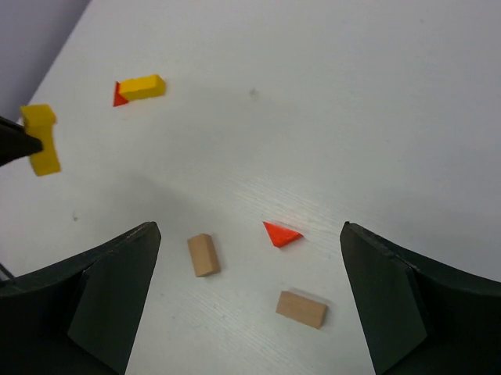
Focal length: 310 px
<question>Is the yellow block near <39, 117> located at the right of the gripper, in this picture?</question>
<answer>No</answer>
<question>How far in front of the end effector tip, along its axis, is the small red block near <280, 236>? No need to be exact.</question>
<answer>Roughly 11 cm</answer>
<question>In this picture, the small red block near <280, 236> is left of the gripper or right?</question>
<answer>Right</answer>
<question>Is the yellow block near <39, 117> beyond where the jaws end up after a 10 cm advance along their pointing direction?</question>
<answer>Yes</answer>
